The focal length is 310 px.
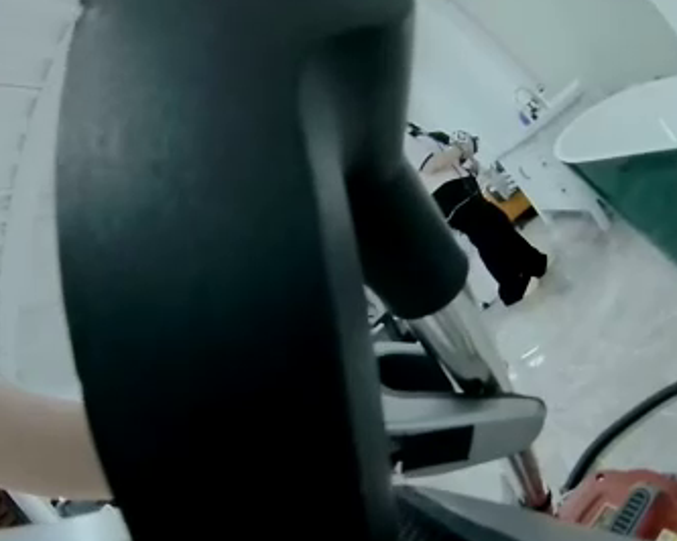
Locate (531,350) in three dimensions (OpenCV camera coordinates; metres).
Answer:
(0.925, 0.350, 1.300)

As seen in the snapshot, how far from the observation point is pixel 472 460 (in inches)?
4.92

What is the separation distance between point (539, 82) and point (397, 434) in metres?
2.658

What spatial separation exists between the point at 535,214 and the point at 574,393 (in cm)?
239.4

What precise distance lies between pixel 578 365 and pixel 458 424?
1259mm

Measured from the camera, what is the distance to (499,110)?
102.32 inches

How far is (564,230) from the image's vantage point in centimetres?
205.6

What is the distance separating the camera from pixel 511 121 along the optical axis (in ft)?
8.350

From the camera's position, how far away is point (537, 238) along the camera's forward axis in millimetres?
2336

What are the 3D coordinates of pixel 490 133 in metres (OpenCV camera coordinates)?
(1.598, -1.490, 3.060)

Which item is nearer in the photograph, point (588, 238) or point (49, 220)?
point (588, 238)

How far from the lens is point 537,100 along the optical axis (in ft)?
6.209

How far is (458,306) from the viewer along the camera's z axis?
135 millimetres

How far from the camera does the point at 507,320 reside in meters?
1.711

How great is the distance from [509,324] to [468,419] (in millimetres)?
1810

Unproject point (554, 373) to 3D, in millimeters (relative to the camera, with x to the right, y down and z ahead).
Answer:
(880, 380, 1058)

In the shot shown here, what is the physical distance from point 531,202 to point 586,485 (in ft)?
8.660

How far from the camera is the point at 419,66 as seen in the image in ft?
10.804

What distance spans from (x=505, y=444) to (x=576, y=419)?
1.042m
